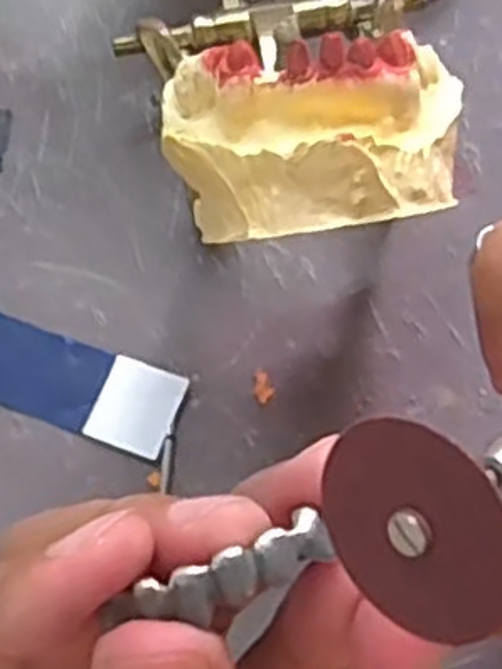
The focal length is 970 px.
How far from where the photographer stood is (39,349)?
235mm

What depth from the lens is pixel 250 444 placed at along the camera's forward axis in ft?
0.74

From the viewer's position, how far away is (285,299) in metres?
0.24

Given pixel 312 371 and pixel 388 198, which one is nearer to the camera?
pixel 388 198

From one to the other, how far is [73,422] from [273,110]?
94 mm

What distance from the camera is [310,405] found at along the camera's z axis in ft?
0.75

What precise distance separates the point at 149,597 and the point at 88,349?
0.380 ft

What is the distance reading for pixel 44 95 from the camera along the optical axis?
262 millimetres

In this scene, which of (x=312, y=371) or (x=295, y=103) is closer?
(x=295, y=103)

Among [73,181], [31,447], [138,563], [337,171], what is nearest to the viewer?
[138,563]

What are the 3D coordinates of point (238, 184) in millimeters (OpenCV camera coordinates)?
(-2, -27, 174)

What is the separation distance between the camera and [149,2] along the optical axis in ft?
0.90

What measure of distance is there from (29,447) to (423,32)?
15.4 centimetres

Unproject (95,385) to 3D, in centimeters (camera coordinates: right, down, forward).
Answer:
(-3.7, 1.2, 23.1)

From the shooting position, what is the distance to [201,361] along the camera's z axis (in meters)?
0.23

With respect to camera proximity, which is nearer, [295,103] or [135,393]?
[295,103]

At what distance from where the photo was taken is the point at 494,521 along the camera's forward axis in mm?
100

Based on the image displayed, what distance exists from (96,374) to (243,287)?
0.04 meters

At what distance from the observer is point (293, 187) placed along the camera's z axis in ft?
0.55

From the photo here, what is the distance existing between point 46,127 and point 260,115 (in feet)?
0.34

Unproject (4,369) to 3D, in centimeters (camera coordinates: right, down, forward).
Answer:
(-5.9, 0.8, 23.3)

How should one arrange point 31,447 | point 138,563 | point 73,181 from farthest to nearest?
point 73,181, point 31,447, point 138,563
